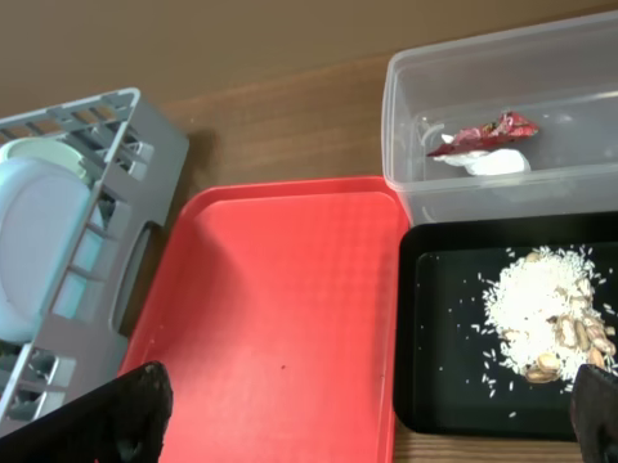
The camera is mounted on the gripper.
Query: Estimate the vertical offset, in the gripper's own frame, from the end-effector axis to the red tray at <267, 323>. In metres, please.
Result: Down 0.198 metres.
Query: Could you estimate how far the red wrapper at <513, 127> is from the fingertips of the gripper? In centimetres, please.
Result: Approx. 42.5 centimetres.
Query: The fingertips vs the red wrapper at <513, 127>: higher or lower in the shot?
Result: Lower.
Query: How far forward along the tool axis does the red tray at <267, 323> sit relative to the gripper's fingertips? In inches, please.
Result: Approx. 11.2 inches.
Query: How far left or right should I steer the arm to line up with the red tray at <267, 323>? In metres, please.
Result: Left 0.110 metres.
